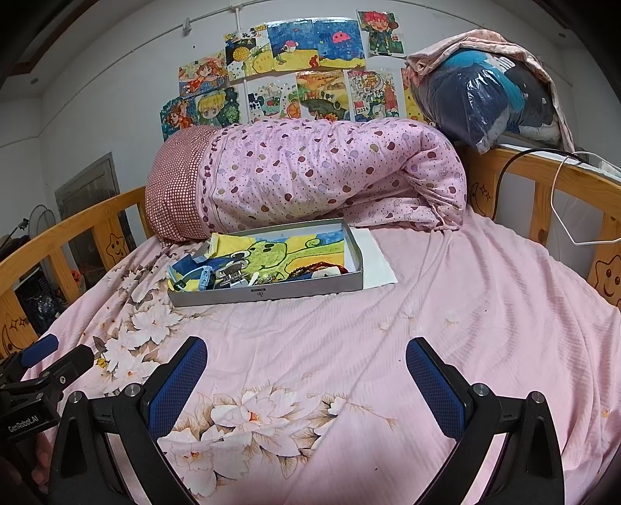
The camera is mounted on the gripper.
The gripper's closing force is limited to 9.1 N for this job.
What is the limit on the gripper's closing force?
The gripper's closing force is limited to 9.1 N.

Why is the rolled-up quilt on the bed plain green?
The rolled-up quilt isn't plain green; it is pink with a dotted pattern.

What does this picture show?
A gripper reaches over a wooden-railed bed with a pink sheet, a rolled quilt and a shallow box of small items, with colorful pictures on the wall behind.

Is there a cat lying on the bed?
No, there isn't.

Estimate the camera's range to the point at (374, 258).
It's about 44.3 cm away.

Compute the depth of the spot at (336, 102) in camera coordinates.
The spot at (336, 102) sits about 101.4 cm away.

